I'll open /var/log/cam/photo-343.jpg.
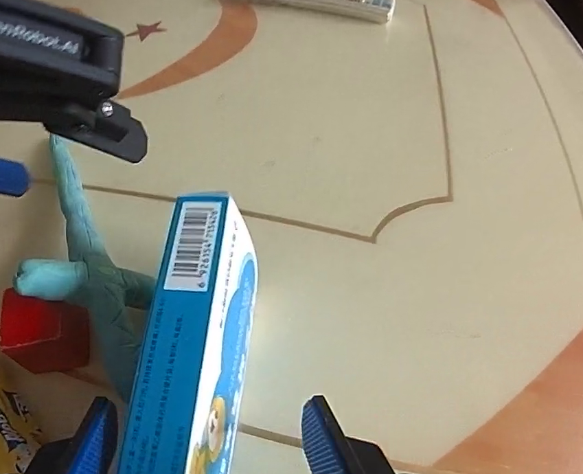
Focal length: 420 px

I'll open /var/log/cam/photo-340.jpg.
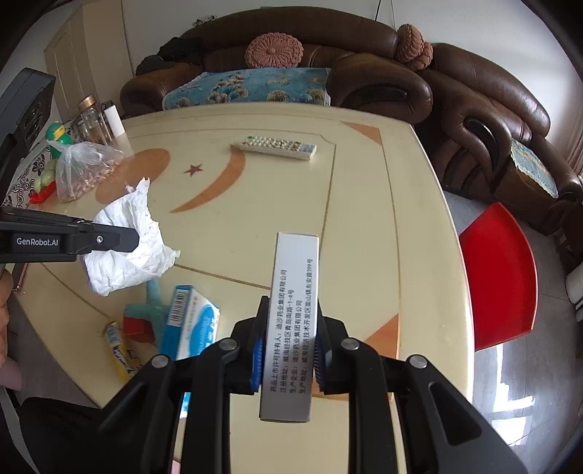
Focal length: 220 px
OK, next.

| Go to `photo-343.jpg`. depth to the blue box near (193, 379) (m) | 0.100 |
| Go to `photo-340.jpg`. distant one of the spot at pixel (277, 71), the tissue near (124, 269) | spot at pixel (277, 71) |
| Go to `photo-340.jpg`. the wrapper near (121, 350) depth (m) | 0.165 |
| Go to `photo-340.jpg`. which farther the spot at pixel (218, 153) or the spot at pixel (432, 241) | spot at pixel (218, 153) |
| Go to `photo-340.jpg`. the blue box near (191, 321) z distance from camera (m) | 0.163 |
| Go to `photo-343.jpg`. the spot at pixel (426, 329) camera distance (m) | 0.180 |
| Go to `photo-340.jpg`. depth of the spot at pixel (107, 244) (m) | 0.115 |
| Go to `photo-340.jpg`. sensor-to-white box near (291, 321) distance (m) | 0.088 |
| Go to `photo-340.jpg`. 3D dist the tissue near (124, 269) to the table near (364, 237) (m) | 0.266 |
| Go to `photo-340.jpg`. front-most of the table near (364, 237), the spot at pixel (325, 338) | spot at pixel (325, 338) |
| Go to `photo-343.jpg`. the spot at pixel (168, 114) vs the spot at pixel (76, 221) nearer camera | spot at pixel (76, 221) |
